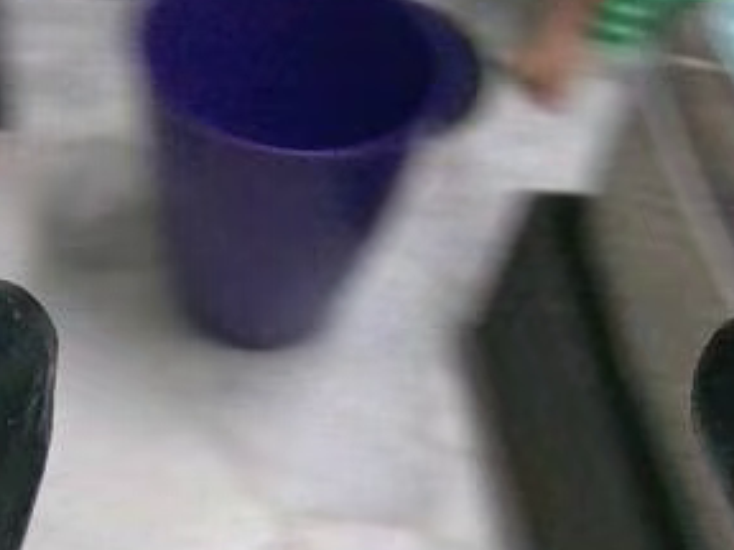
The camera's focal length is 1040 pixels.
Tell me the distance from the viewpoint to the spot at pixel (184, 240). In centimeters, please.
90.8 centimeters
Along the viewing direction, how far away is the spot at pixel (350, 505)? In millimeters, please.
921 millimeters
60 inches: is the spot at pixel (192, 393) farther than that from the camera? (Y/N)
N
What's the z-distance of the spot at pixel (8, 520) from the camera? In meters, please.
0.086 meters
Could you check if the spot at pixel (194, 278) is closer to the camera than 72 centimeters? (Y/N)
N
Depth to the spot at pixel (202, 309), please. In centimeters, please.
98.3 centimeters
